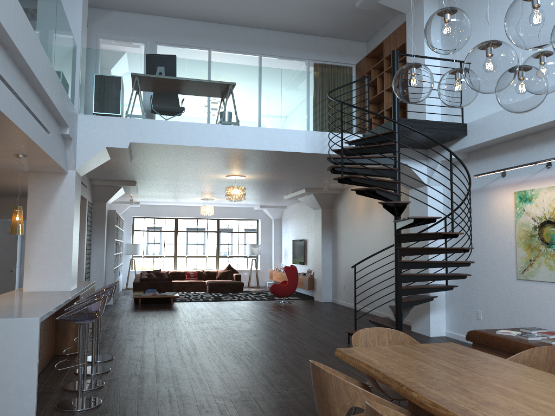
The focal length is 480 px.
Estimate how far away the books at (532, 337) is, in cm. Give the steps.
Opposite edges: (517, 337), (548, 336)
True size ≈ 35.4 cm
Apparent size = √((548 - 517)² + (337 - 336)²) = 31 px
Depth = focal length · true size / apparent size = 480 · 35.4 / 31 = 548.1 cm
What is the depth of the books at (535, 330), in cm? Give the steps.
Opposite edges: (519, 330), (546, 330)
True size ≈ 33.6 cm
Apparent size = 546 - 519 = 27 px
Depth = focal length · true size / apparent size = 480 · 33.6 / 27 = 597.3 cm
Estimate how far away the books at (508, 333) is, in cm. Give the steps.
Opposite edges: (496, 331), (520, 333)
True size ≈ 29.4 cm
Apparent size = √((520 - 496)² + (333 - 331)²) = 24 px
Depth = focal length · true size / apparent size = 480 · 29.4 / 24 = 588.0 cm
